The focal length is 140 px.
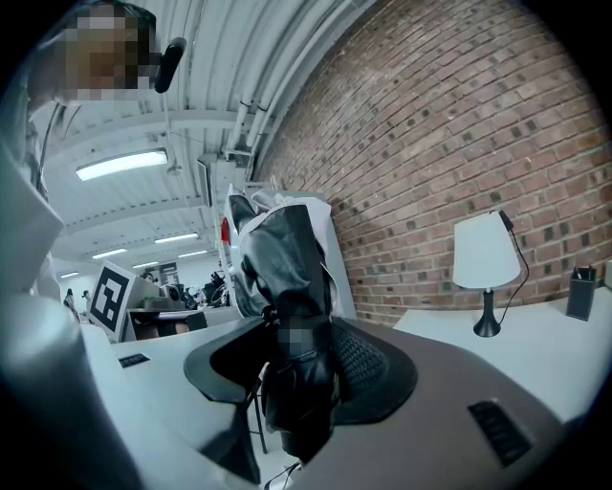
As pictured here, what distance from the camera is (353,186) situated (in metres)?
0.755

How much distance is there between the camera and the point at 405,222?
56.3cm

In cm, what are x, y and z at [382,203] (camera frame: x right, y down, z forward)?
(38.8, -20.7, 63.8)

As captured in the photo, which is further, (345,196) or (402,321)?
(345,196)

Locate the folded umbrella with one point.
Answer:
[280,273]

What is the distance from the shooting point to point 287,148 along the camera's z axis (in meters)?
1.207

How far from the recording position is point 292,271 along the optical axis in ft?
0.296

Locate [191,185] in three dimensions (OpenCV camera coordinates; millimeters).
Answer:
(-1958, -1071, 2077)

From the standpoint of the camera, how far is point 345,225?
0.853m

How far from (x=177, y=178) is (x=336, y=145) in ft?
8.191

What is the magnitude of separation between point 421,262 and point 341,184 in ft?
1.963

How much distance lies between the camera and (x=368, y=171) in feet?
2.163

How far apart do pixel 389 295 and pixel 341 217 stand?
0.522 meters

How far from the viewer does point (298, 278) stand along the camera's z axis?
0.292ft

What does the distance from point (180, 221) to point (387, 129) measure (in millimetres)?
4375

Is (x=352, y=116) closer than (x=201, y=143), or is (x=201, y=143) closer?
(x=352, y=116)

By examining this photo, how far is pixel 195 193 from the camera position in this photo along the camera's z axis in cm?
234.8

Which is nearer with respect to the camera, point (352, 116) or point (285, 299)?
point (285, 299)
